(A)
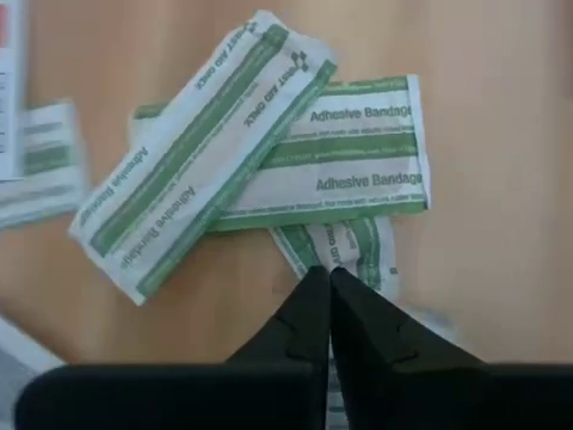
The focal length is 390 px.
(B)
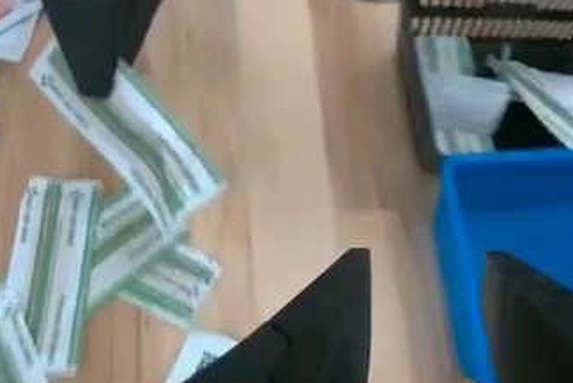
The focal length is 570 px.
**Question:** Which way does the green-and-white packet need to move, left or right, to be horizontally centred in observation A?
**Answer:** right

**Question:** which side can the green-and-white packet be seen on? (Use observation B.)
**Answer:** left

